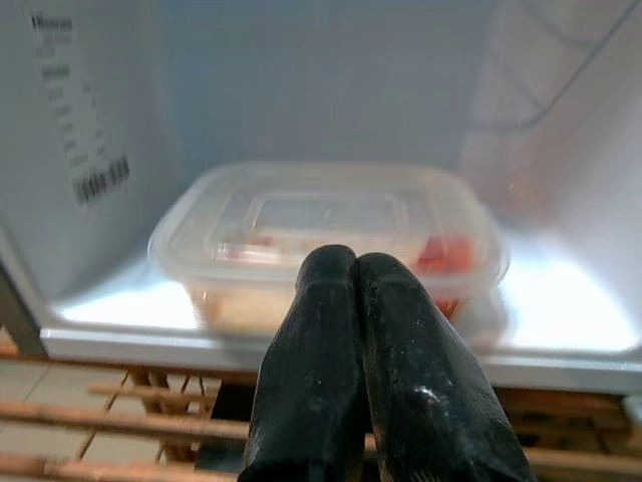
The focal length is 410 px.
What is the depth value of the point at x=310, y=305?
~2.7 inches
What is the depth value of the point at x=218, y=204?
~10.0 inches
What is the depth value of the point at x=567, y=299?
~9.9 inches
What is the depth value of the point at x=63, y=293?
~10.1 inches
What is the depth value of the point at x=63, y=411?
~9.6 inches
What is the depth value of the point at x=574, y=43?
~11.2 inches
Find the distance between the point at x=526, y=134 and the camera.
~13.7 inches
